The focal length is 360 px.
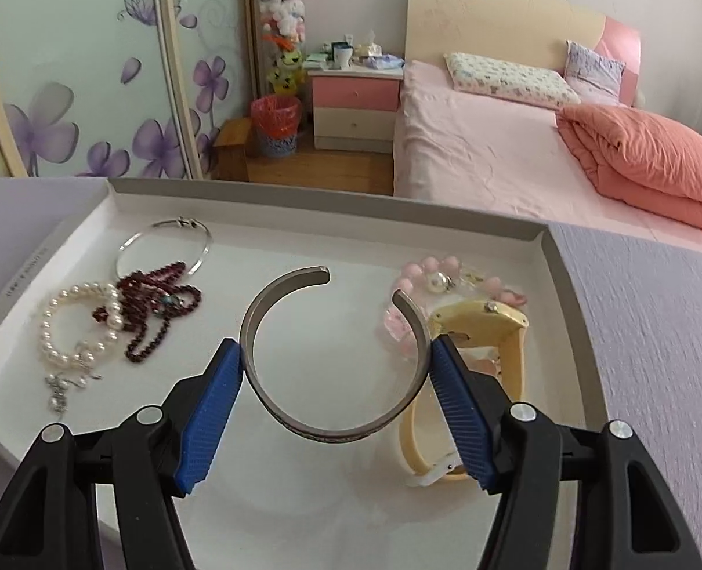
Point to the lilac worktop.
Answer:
(686, 368)

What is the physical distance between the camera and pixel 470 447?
0.079 metres

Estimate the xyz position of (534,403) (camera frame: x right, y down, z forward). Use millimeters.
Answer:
(92, 61, 156)

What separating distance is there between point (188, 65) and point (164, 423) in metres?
1.576

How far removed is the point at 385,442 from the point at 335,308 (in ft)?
0.259

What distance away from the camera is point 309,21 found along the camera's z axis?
63.23 inches

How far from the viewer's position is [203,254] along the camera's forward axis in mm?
217

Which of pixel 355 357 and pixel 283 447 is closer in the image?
pixel 283 447

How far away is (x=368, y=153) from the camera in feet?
6.006

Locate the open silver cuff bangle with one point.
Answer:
[332, 351]

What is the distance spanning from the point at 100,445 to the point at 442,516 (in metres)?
0.127

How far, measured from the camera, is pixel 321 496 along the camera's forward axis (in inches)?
5.11

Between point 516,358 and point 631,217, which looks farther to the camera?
point 631,217

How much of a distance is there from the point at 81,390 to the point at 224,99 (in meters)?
1.804

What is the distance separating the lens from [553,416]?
149mm

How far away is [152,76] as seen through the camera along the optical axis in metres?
0.999

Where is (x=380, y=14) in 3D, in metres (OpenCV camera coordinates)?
(0.182, -1.467, 1.546)

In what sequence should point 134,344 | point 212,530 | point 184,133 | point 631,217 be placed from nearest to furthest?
point 212,530
point 134,344
point 631,217
point 184,133

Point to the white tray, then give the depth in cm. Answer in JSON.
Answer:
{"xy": [567, 293], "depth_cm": 17.0}

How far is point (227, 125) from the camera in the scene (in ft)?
5.237
